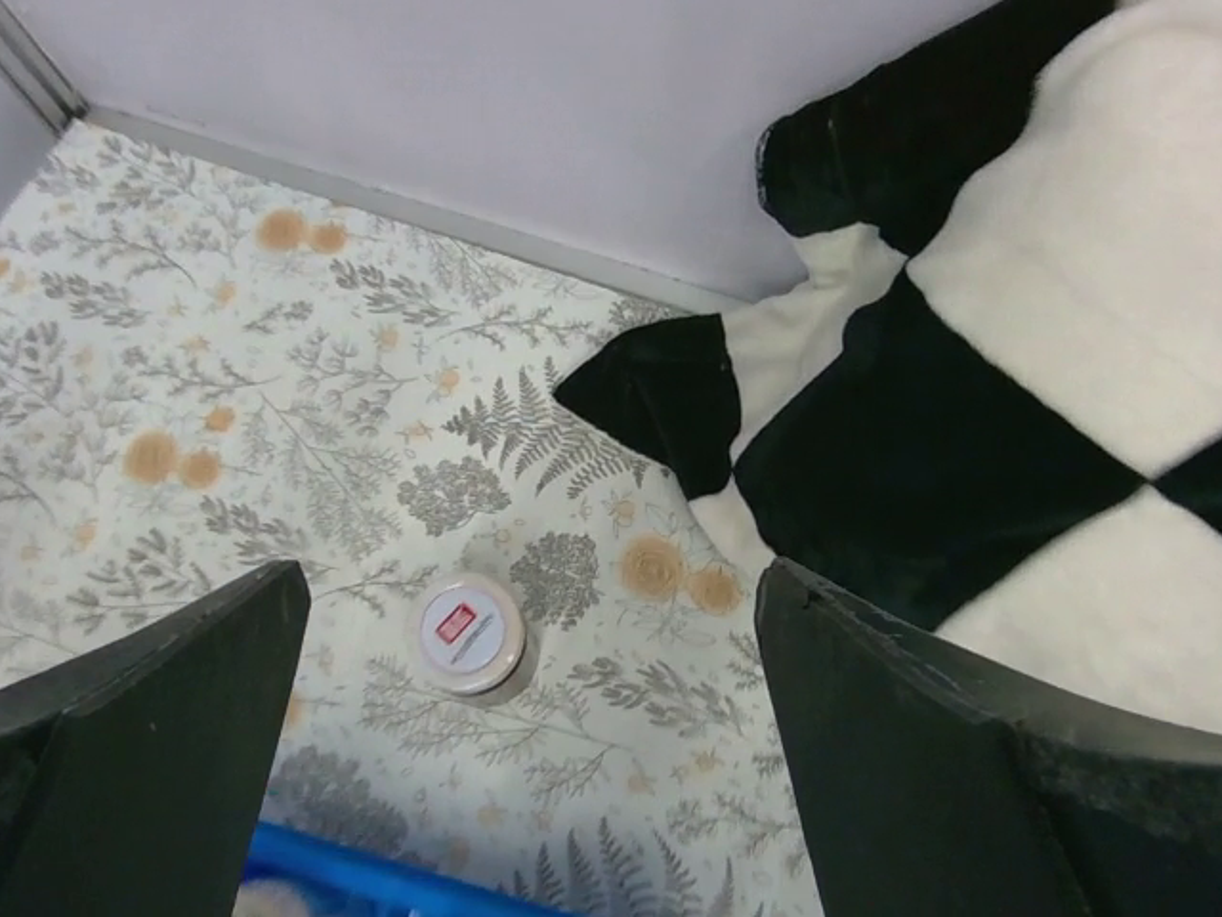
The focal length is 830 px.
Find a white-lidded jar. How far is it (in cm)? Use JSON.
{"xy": [470, 631], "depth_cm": 42.2}
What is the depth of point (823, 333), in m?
0.485
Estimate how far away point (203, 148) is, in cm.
68.4
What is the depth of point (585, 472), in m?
0.549
